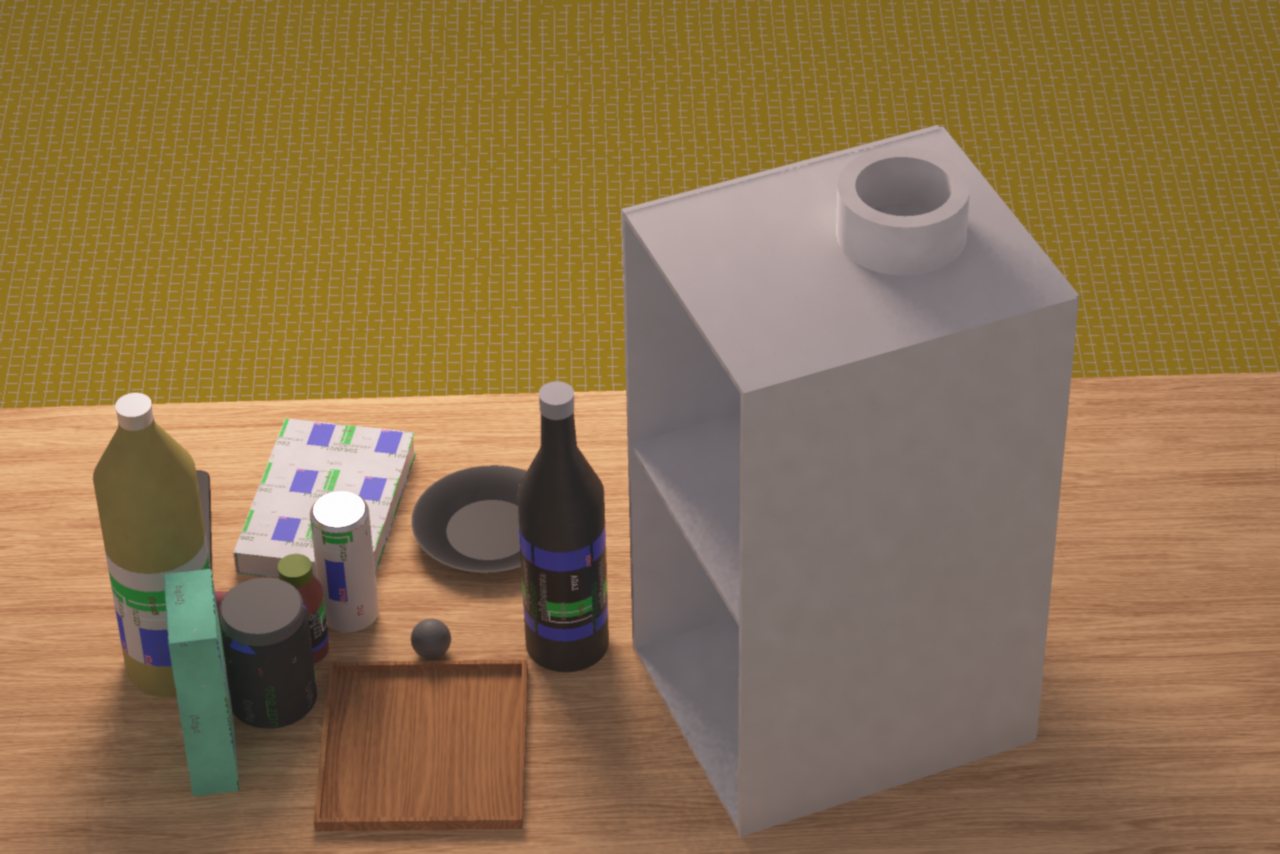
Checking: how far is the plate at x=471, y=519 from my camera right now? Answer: Looks like 3.09m.
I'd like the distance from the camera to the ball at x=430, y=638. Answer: The ball at x=430, y=638 sits about 2.94m away.
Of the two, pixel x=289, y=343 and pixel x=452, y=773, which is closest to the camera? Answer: pixel x=452, y=773
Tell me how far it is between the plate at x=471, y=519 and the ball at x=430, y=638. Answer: Just about 0.19m.
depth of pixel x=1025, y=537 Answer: 2.70m from the camera.
